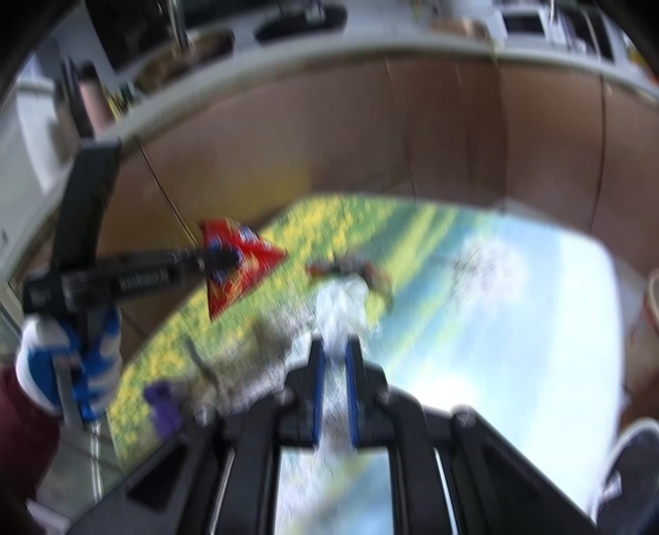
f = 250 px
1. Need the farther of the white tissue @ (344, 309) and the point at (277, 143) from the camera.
My answer is the point at (277, 143).
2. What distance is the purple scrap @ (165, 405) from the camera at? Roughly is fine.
Close to 0.20 m.
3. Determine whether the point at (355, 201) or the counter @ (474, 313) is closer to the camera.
The counter @ (474, 313) is nearer the lens.
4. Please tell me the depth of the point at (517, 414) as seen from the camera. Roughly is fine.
The point at (517, 414) sits about 0.14 m away.
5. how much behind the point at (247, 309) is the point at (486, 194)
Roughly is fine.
Roughly 0.55 m.
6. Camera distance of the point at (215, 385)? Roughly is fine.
Maybe 0.25 m.
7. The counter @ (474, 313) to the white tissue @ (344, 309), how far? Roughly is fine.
The distance is about 0.15 m.
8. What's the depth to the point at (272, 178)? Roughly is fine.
0.49 m, roughly.
